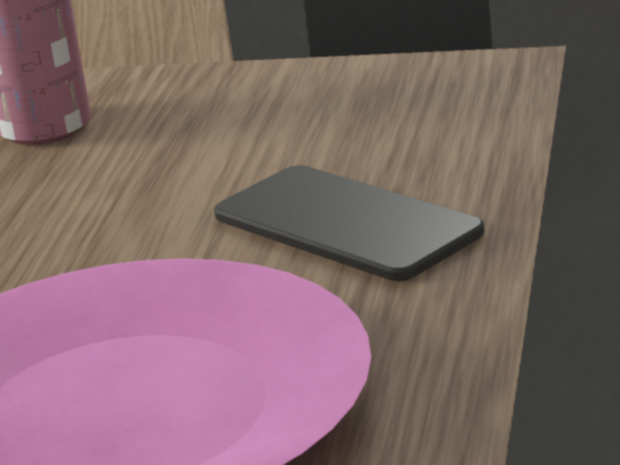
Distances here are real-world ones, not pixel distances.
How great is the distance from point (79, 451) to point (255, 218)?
24.7cm

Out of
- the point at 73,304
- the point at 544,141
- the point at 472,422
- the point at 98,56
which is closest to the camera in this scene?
the point at 472,422

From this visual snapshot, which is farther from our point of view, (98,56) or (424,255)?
(98,56)

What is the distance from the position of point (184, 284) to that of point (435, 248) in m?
0.14

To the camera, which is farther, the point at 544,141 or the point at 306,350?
the point at 544,141

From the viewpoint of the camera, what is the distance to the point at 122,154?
124.6 centimetres

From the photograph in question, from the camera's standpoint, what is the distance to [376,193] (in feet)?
3.70

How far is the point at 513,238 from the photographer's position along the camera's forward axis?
1070 millimetres

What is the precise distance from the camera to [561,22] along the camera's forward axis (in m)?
3.75

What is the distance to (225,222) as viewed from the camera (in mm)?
1129

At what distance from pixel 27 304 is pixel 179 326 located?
3.40 inches

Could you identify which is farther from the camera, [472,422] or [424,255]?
[424,255]

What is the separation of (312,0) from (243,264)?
5.720 ft

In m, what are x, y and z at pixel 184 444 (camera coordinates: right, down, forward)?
(-0.060, 0.101, 0.905)

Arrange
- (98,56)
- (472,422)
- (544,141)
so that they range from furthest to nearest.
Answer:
(98,56), (544,141), (472,422)

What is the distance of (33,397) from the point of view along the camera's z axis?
0.96 meters

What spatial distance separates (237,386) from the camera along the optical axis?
3.114ft

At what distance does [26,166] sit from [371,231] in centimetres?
28.0

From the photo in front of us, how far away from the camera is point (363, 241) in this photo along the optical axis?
1.07 m

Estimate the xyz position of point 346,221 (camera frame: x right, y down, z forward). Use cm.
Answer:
(2.1, -0.6, 109.7)

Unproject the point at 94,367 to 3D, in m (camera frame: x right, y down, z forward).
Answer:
(-0.112, 0.070, 0.983)

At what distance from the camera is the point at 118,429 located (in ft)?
3.03

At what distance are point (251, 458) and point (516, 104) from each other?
45.1 cm
